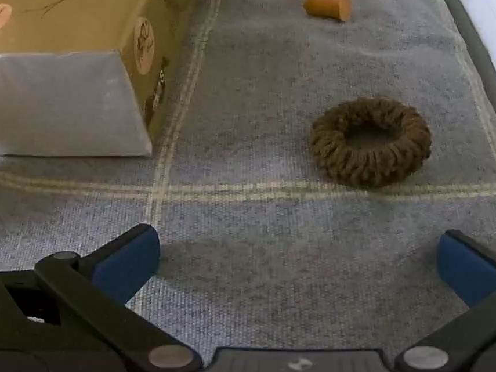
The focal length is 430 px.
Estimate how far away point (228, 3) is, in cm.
26.0
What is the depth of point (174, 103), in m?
0.200
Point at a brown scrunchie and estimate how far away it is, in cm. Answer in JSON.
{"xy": [387, 164], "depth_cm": 15.8}
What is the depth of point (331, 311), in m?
0.134
